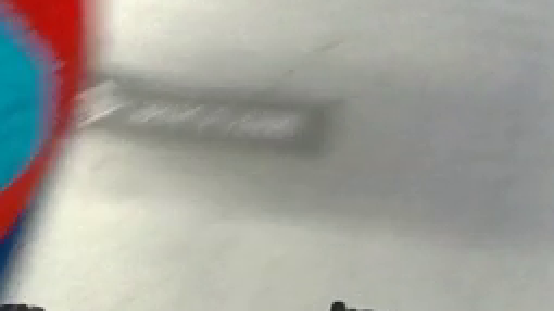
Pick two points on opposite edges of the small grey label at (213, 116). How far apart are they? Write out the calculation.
Real span ≈ 5.4 cm
Endpoints: (82, 99), (325, 132)
Span in pixels = √((325 - 82)² + (132 - 99)²) = 245 px
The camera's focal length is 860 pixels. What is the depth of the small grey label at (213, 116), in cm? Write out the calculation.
Depth = focal length × real span / span in pixels = 860 × 5.4 / 245 = 19.0 cm
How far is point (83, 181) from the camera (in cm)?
19.7
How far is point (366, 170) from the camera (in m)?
0.190
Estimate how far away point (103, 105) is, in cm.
19.0
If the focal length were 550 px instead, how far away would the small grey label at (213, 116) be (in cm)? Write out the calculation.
Depth = focal length × real span / span in pixels = 550 × 5.4 / 245 = 12.1 cm
